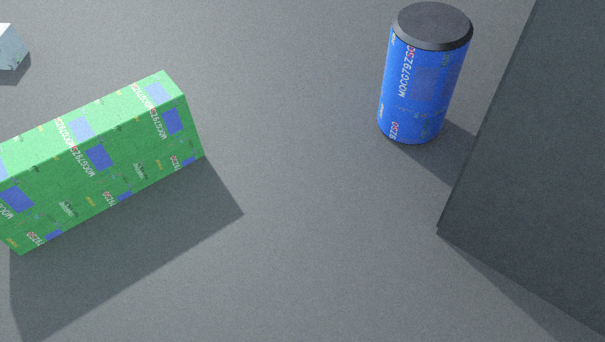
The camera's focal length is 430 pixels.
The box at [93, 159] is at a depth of 35.1 cm.
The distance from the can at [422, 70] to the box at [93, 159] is 28.0 cm.
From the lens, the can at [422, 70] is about 35.2 cm away.
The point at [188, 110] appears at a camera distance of 37.9 cm.
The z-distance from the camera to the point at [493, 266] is 34.7 cm.
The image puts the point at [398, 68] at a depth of 36.5 cm.
